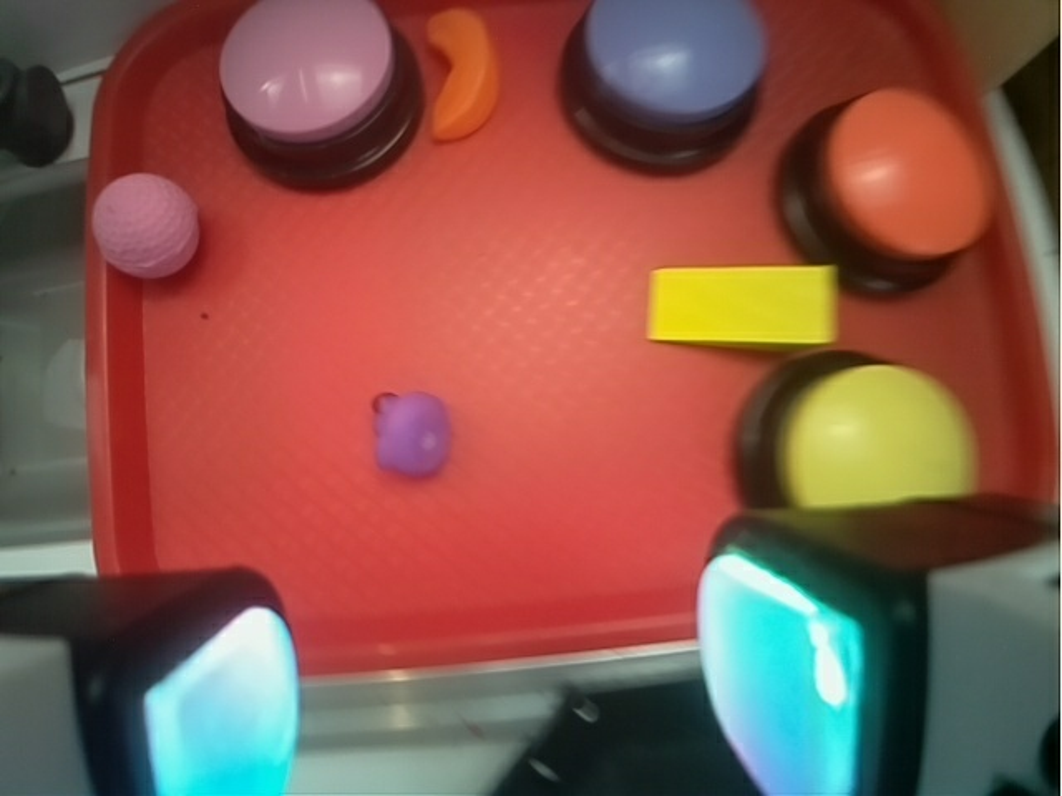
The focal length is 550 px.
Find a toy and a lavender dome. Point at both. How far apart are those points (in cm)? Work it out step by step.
Toy: pixel (410, 433), depth ~ 20.1 cm
Lavender dome: pixel (307, 67), depth ~ 20.5 cm
Difference across the image ~ 14.8 cm
Depth difference = 20.5 - 20.1 = 0.4 cm
Distance = sqrt(difference across the image**2 + depth difference**2) = sqrt(14.8**2 + 0.4**2) = 14.8 cm
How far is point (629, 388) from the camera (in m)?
0.224
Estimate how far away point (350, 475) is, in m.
0.223
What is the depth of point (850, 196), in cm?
20.5
